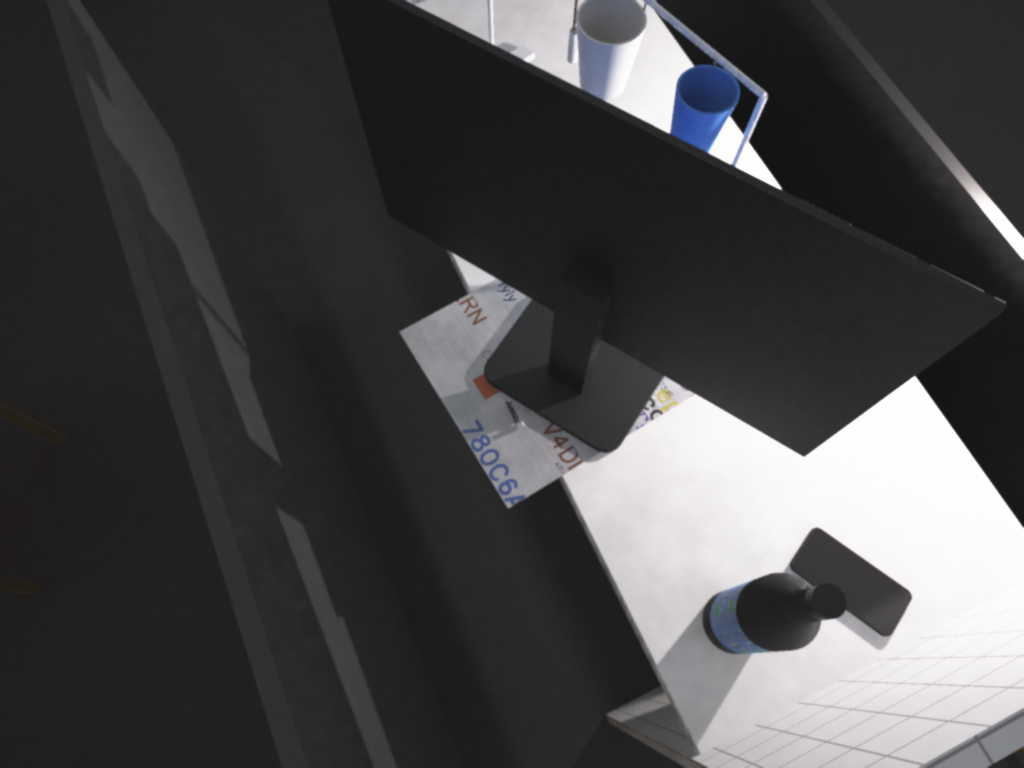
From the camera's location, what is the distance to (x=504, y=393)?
101.9 cm

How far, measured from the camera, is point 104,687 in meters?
1.710

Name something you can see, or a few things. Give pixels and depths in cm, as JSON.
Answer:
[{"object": "phone", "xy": [854, 579], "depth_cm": 92.2}, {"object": "cup", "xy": [608, 59], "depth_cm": 84.1}]

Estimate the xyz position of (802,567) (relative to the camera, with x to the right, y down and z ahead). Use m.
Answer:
(0.368, 0.233, 0.928)

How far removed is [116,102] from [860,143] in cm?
111.0

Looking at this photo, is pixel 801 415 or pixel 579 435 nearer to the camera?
pixel 801 415

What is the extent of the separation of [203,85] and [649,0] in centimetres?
199.5

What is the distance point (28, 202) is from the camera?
220.0 cm

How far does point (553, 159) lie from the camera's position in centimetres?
65.0

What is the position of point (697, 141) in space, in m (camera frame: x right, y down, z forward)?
(0.210, -0.274, 0.827)

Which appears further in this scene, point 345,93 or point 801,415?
point 345,93

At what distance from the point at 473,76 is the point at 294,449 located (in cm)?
79.0

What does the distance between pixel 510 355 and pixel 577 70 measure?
0.540 metres

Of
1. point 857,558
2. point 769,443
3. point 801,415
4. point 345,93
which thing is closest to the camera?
point 801,415

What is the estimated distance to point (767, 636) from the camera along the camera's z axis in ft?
2.365

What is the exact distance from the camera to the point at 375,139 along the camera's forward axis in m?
0.810

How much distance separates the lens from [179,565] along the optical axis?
5.939ft

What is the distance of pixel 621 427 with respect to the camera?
0.993 metres
